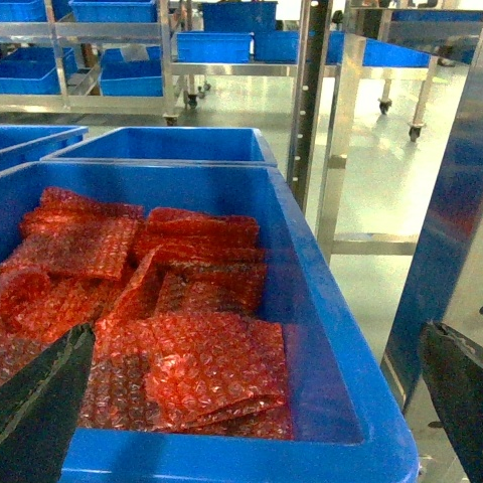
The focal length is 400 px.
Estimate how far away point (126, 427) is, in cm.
22.7
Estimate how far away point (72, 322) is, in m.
0.334
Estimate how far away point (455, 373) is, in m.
0.087
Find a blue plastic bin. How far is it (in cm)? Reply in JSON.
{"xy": [186, 145], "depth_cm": 98.5}
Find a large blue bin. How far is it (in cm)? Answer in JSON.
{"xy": [352, 433], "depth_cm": 13.9}
